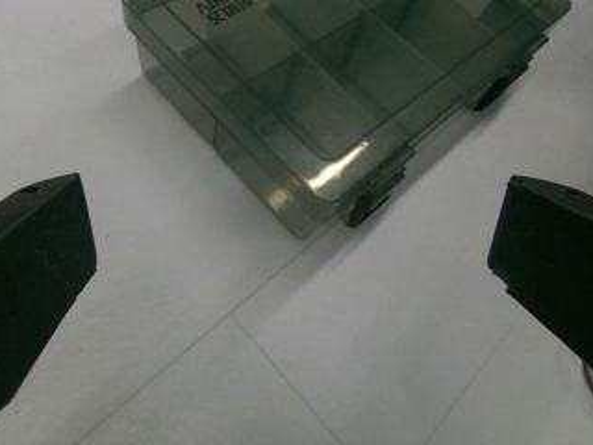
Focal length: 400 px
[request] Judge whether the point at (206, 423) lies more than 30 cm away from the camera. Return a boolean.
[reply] false
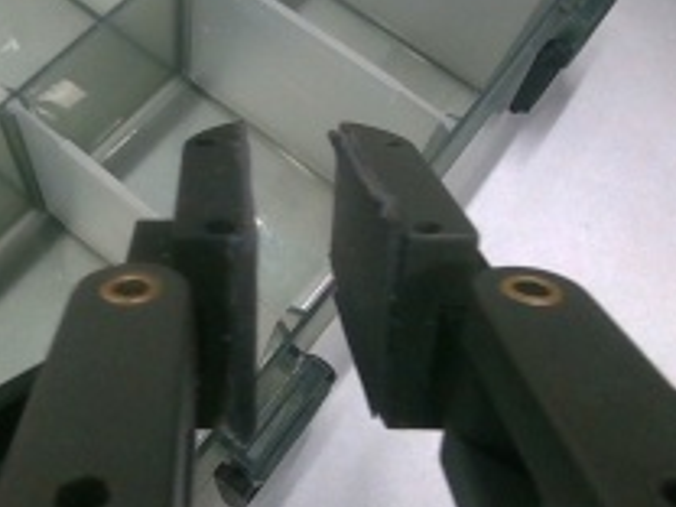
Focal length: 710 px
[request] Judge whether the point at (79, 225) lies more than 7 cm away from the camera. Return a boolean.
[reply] true
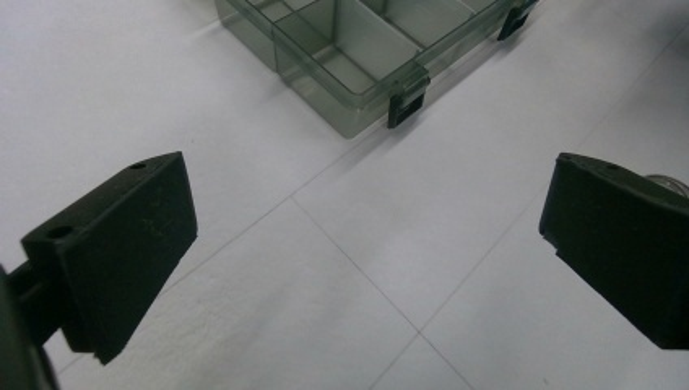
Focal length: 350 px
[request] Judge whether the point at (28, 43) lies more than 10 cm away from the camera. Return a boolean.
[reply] true
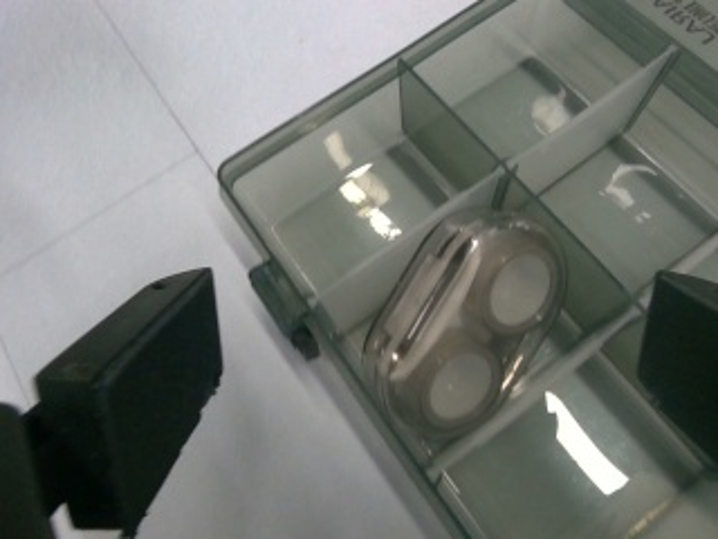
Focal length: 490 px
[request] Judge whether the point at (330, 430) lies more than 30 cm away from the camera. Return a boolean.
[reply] false
